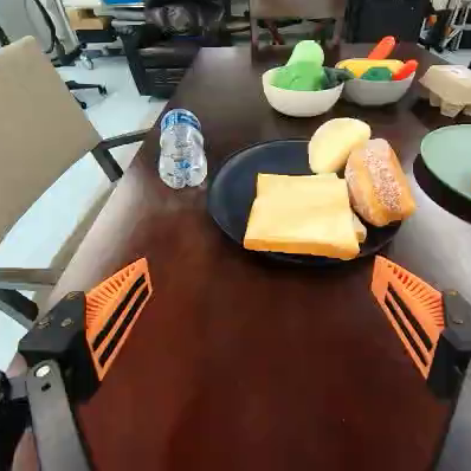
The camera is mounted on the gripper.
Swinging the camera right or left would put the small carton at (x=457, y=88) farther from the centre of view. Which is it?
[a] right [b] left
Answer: [b] left
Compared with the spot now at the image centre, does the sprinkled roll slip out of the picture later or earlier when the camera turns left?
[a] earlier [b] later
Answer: [a] earlier
